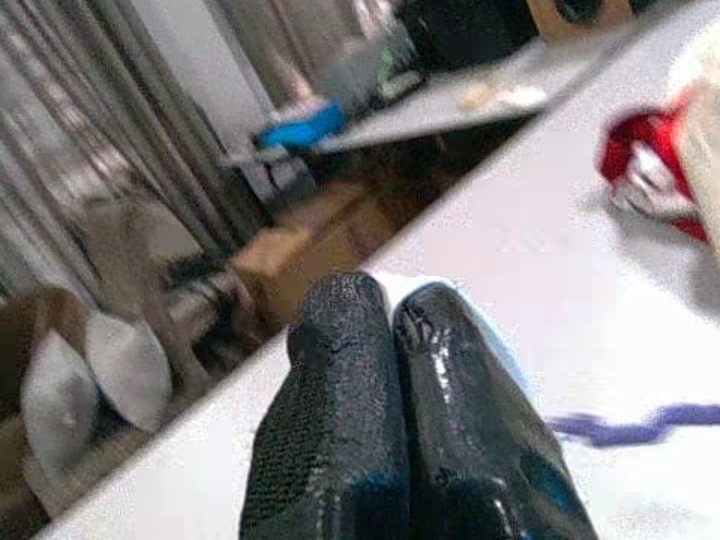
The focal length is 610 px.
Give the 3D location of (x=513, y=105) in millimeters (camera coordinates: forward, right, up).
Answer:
(1142, 287, 305)

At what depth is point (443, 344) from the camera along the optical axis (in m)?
0.07

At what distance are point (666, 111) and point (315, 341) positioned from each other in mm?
590

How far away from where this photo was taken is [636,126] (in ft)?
2.02

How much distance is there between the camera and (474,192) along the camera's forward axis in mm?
876

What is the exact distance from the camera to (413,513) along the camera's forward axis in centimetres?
6.3

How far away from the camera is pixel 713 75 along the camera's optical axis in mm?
486

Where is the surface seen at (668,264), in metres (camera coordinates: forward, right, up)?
(0.532, 0.264, 0.004)

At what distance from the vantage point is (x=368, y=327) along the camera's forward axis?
2.99 inches

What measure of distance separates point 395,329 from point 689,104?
0.53 m

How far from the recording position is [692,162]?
0.48 metres

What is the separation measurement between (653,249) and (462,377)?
0.55 m

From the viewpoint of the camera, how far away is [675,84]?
0.66 meters

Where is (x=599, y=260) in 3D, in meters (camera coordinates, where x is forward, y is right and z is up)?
(0.585, 0.226, 0.008)

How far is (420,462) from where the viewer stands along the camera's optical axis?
0.06 metres

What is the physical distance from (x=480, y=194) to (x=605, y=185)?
0.627 feet
